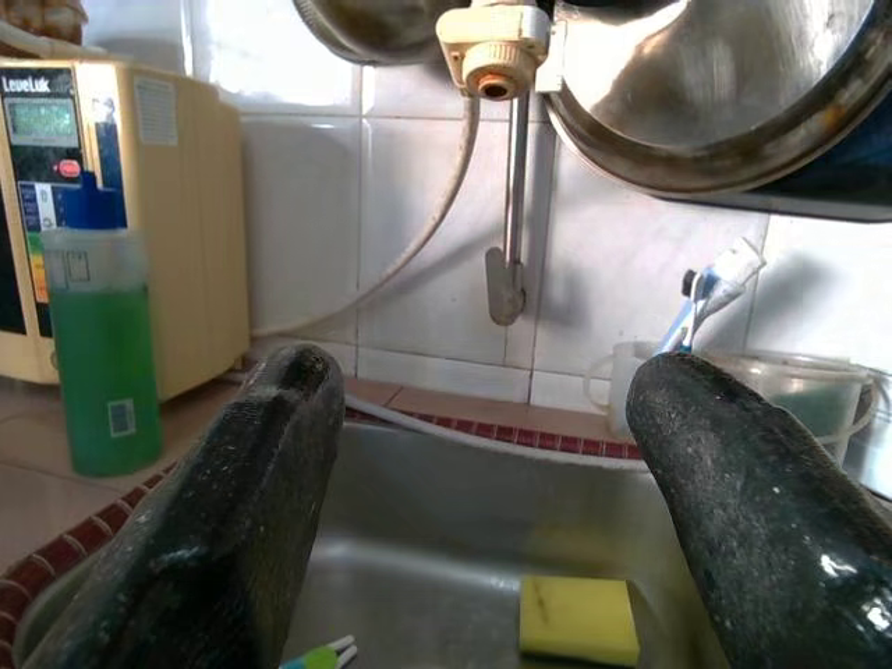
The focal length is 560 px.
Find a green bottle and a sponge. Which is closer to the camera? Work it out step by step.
Green bottle: pixel (98, 335), depth ≈ 37.4 cm
Sponge: pixel (577, 622), depth ≈ 46.0 cm
Compare the depths: 37.4 < 46.0
Answer: green bottle
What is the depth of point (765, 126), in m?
0.39
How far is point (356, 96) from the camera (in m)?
0.55
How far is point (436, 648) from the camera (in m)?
0.47
